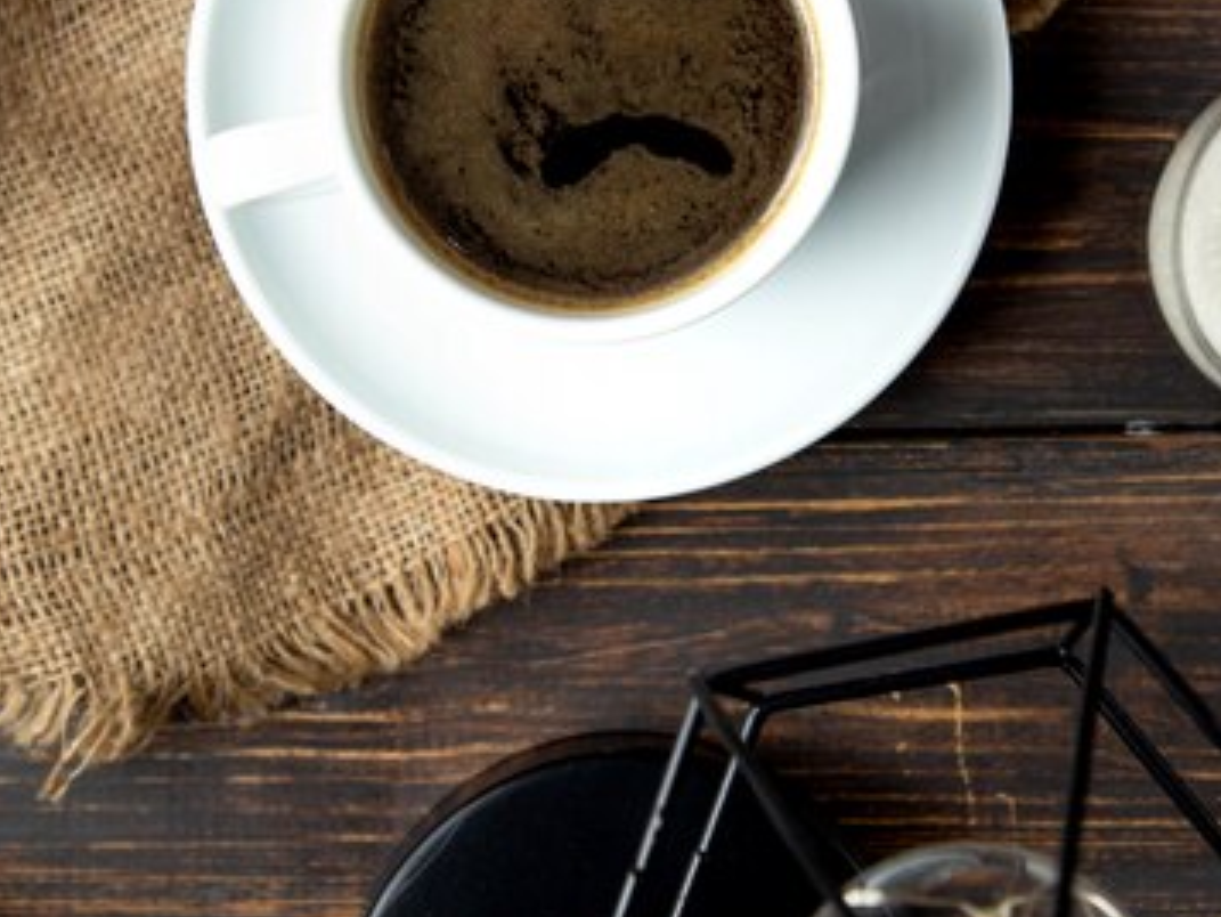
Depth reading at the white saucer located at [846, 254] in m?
0.62
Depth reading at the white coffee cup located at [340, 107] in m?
0.58
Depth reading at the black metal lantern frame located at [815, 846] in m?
0.63
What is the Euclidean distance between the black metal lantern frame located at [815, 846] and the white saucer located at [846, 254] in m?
0.11
